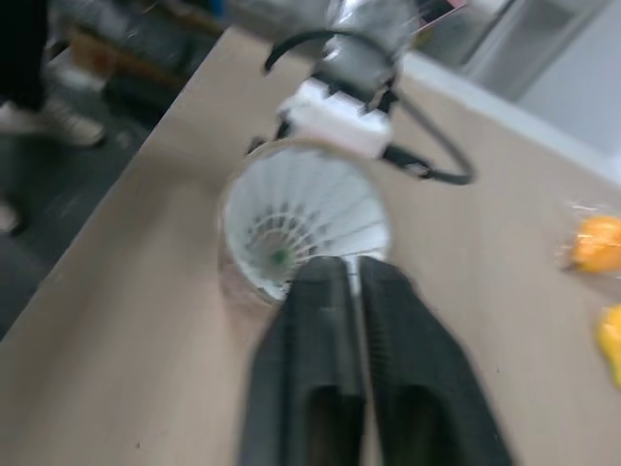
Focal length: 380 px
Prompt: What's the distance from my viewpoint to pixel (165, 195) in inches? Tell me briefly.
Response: About 11.2 inches from the camera.

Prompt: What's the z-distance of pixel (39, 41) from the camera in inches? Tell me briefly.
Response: 35.5 inches.

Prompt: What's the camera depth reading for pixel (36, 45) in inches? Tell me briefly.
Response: About 35.6 inches.

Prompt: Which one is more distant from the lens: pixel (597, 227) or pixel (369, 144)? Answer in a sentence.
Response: Pixel (597, 227) is further away.

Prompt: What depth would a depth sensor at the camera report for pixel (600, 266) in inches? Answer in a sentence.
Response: Its depth is about 17.2 inches.

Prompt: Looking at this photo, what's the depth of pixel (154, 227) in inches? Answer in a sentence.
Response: Pixel (154, 227) sits about 10.5 inches away.

